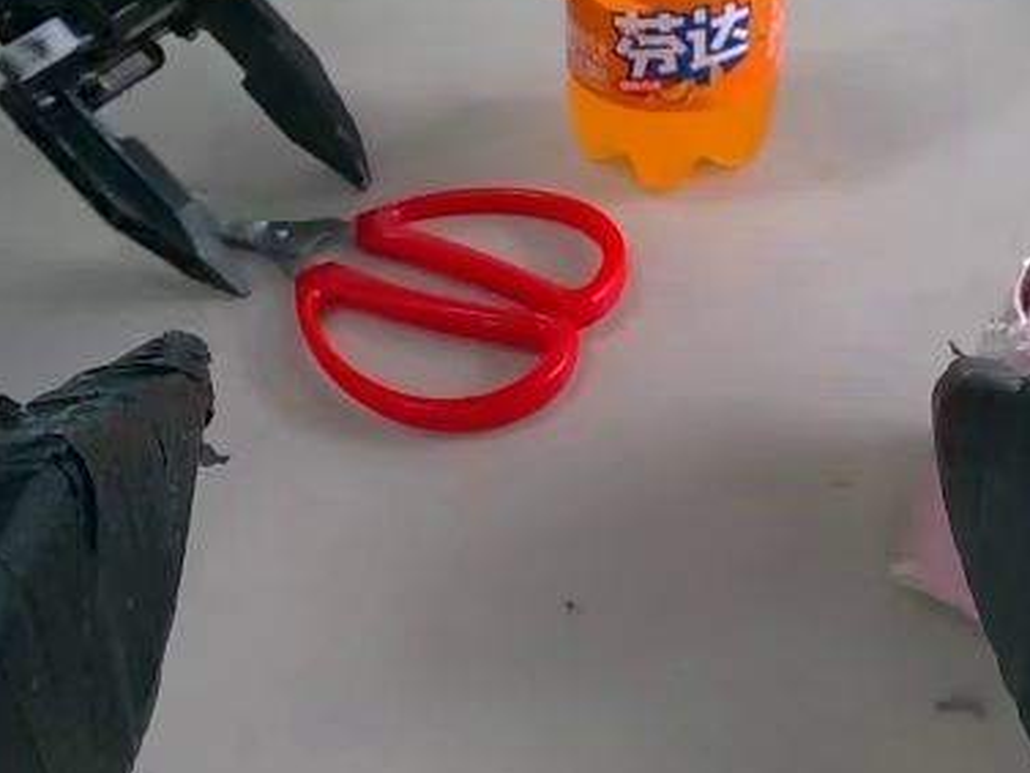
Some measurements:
Q: Width of the scissors please. I need it in mm.
A: 83 mm
Q: Tell me the distance from the camera to the scissors. I need it in mm.
A: 277 mm
